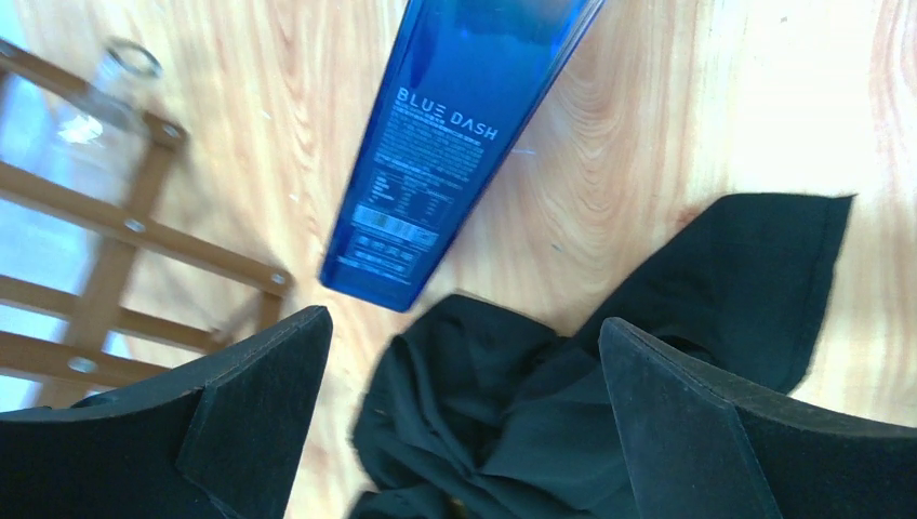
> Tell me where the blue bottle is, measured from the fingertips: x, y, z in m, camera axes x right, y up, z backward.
[0.006, 0.093, -0.014]
